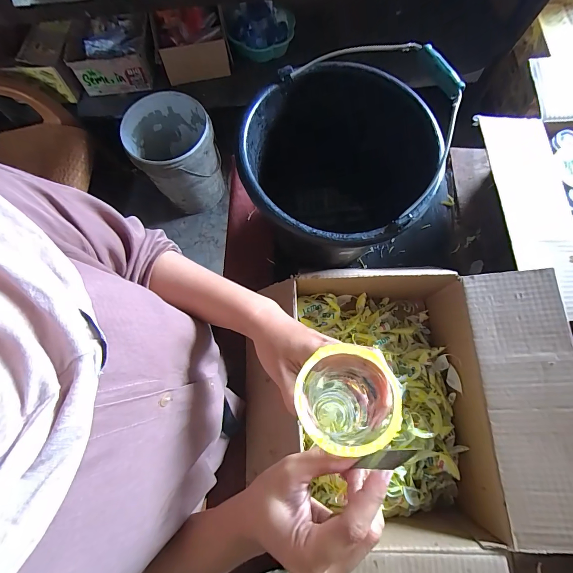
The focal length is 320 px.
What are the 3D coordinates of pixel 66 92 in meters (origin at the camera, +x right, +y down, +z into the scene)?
(-0.803, -0.708, 1.166)

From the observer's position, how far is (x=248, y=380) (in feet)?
1.581

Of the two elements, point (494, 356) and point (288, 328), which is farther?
point (494, 356)

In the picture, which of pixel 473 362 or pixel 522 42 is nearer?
pixel 473 362

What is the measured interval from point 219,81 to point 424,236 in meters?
1.075

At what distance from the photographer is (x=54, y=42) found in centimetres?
106.8

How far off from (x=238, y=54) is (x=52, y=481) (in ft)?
4.679

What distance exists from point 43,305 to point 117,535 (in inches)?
6.11

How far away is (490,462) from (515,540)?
3.12 inches

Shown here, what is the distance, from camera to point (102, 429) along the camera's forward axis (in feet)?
0.699

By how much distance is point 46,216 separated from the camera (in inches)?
9.39

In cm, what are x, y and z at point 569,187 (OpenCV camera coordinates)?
(45.2, -15.9, 50.9)

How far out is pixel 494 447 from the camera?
1.319 ft

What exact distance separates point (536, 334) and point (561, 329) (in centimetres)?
3.0

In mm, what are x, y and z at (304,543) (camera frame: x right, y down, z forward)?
(10, 146, 181)

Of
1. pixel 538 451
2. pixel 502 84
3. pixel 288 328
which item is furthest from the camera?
pixel 502 84

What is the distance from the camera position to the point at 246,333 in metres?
0.310

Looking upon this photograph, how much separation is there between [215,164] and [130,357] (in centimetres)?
116.9

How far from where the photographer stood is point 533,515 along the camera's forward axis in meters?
0.375

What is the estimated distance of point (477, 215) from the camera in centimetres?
62.9

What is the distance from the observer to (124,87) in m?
1.166

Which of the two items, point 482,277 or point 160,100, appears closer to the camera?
point 482,277

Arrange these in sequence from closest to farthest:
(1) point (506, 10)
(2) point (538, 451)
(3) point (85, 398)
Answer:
(3) point (85, 398), (2) point (538, 451), (1) point (506, 10)
